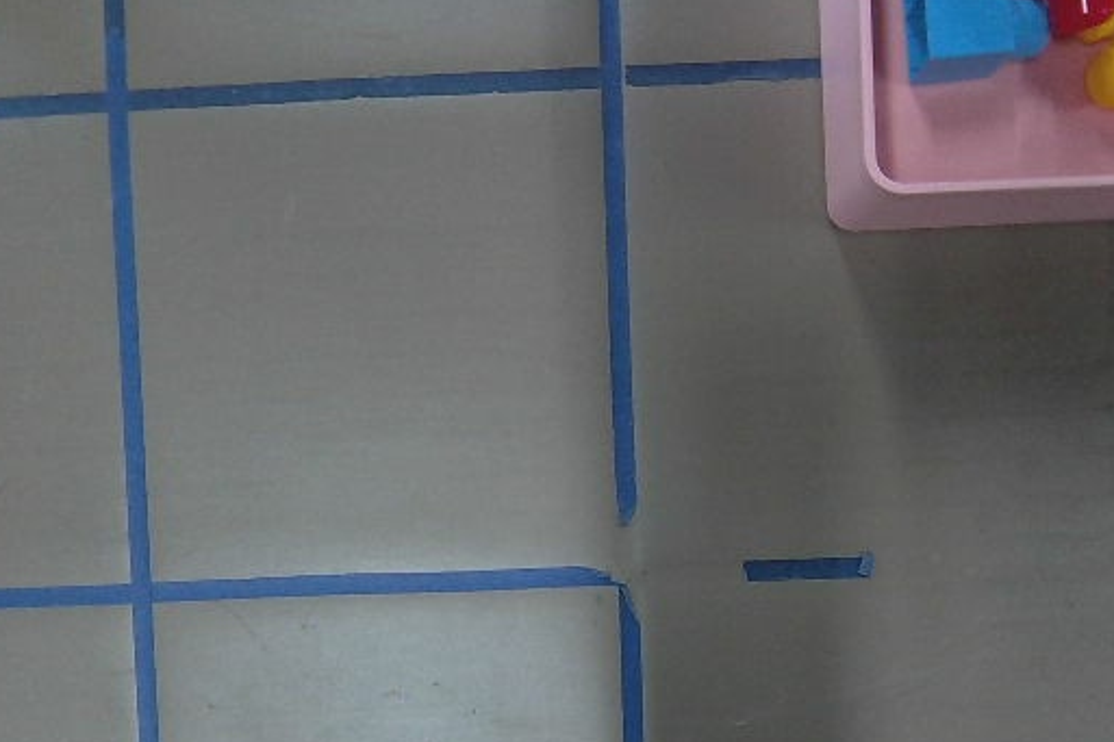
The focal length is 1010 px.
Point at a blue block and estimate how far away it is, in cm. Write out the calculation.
Pixel: (969, 27)
Opposite edges: (906, 29), (1046, 19)
Span in pixels = sqrt((1046 - 906)^2 + (29 - 19)^2) = 140 px
Actual span: about 5.9 cm
Depth = focal length * actual span / span in pixels = 1010 * 5.9 / 140 = 42.6 cm
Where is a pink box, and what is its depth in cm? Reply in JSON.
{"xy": [1013, 146], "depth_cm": 47.6}
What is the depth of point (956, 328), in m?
0.48
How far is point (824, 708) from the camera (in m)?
0.49
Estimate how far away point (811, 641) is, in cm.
48.9
